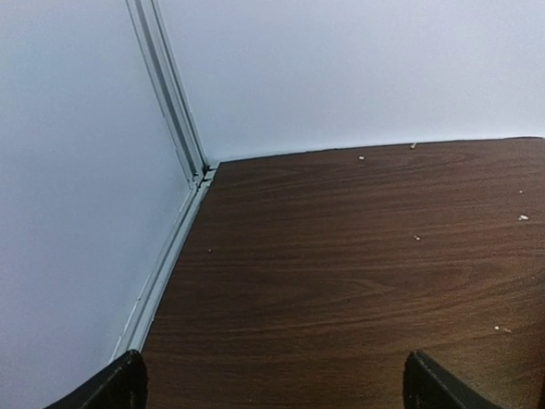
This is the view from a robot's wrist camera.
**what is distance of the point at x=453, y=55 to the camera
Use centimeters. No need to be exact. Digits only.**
35

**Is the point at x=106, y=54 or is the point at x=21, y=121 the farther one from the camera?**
point at x=106, y=54

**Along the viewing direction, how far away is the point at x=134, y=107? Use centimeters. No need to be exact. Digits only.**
36

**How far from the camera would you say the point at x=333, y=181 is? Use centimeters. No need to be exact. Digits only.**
36

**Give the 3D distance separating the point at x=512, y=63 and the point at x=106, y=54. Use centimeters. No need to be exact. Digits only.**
55

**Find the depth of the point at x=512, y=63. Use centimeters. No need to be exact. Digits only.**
33

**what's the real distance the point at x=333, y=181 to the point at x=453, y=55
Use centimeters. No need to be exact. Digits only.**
25

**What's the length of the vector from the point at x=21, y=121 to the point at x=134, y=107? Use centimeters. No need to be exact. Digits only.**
18

